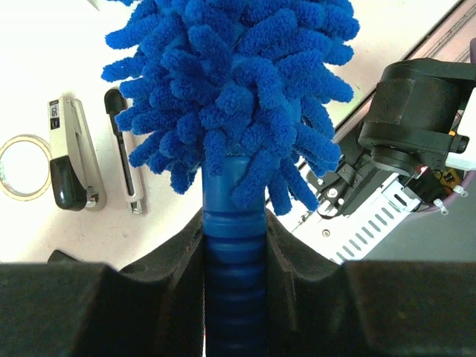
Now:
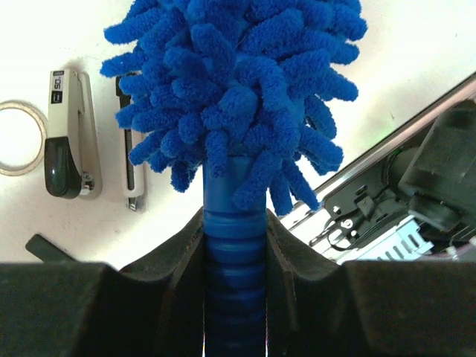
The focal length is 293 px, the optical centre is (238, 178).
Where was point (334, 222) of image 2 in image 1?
[320, 193]
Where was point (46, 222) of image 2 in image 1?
[62, 237]
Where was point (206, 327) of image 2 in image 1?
moved
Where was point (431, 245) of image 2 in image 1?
[418, 201]
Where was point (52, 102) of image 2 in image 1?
[51, 128]
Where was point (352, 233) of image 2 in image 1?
[340, 201]
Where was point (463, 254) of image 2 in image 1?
[451, 205]
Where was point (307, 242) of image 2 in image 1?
[299, 218]
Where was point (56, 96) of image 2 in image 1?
[54, 122]
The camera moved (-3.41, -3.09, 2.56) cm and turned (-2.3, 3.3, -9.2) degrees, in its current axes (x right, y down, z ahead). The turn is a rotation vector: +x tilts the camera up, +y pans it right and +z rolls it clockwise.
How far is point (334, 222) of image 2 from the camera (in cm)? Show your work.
Match in image 1: (320, 193)
Lens distortion: small
Corrected for the turn = (320, 193) rotated by (2.3, -3.3, 9.2) degrees = (300, 193)
Parallax in x = 300 − 334 = -34 px
Pixels from centre = 300 − 238 = 62 px
Depth = (focal length × move right − pixels from centre × move ahead) / parallax = (293 × (-3.41) − 62 × 2.56) / (-34) = (-999.13 − 158.72) / (-34) = -1157.85 / (-34) = 34.1 cm
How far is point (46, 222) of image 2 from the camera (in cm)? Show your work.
Match in image 1: (62, 237)
Lens distortion: small
Corrected for the turn = (62, 237) rotated by (2.3, -3.3, 9.2) degrees = (33, 196)
Parallax in y = 196 − 222 = -26 px
Pixels from centre = 196 − 178 = 18 px
Depth = (focal length × move down − pixels from centre × move ahead) / parallax = (293 × (-3.09) − 18 × 2.56) / (-26) = (-905.37 − 46.08) / (-26) = -951.45 / (-26) = 36.6 cm
